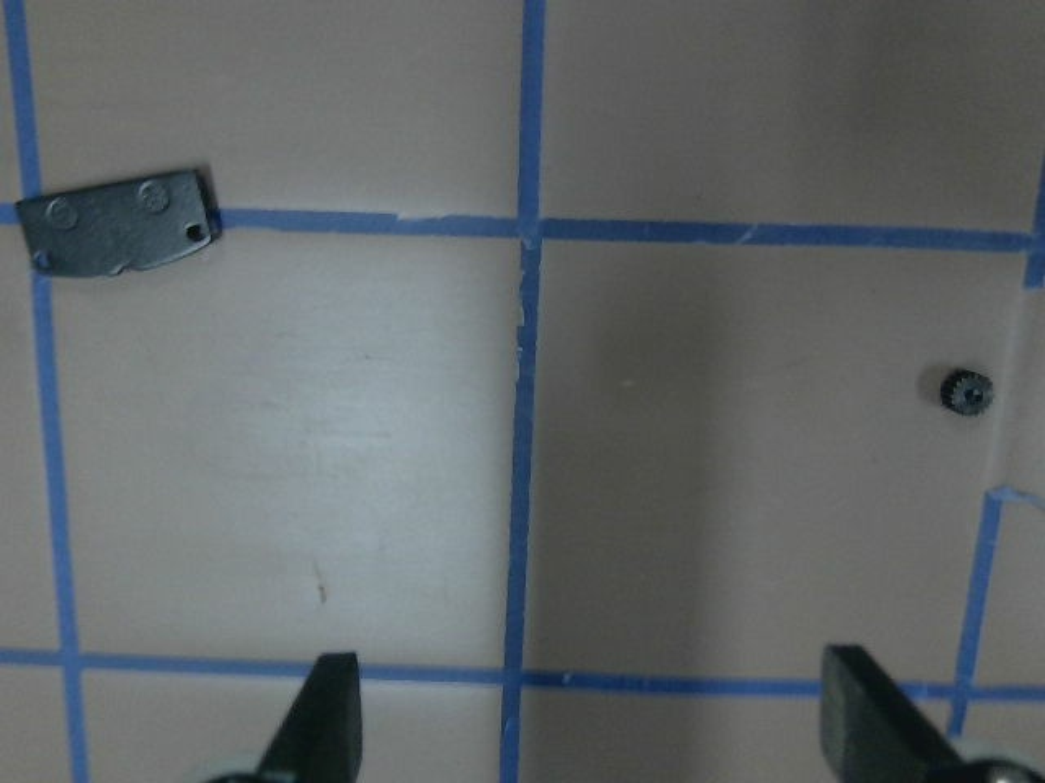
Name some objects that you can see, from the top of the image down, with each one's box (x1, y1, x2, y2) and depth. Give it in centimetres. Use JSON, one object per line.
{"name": "black metal plate", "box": [16, 170, 214, 277], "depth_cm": 35.6}
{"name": "small black knob", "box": [940, 369, 994, 416], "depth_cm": 37.2}

